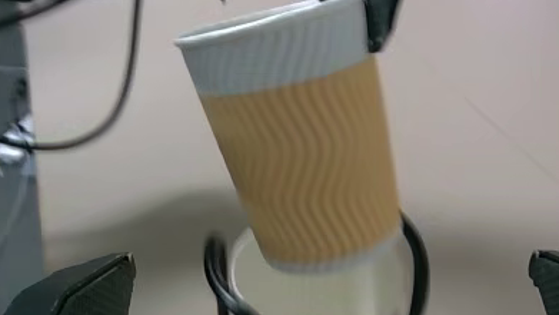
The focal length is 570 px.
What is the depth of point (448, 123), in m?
0.504
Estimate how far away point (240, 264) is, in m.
0.225
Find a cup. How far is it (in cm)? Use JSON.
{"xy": [286, 79], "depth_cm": 16.6}
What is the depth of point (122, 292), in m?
0.096
